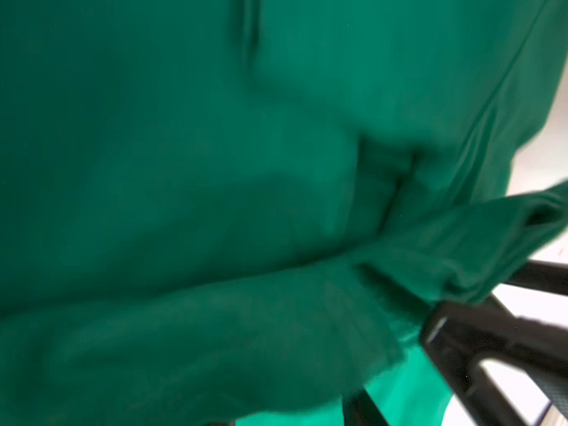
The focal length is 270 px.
### How far should you strafe to line up with the cloth near [108, 224]? Give it in inches.
Should be 1.9 inches left.

### How far in front of the tool tip does the cloth near [108, 224] sit along the approach axis, ignoring sideways offset? Give it in inches.
Something like 0.2 inches.

### Based on the hand-eye camera, up or down to aim at the cloth near [108, 224]?
It has to go up to point at the cloth near [108, 224].

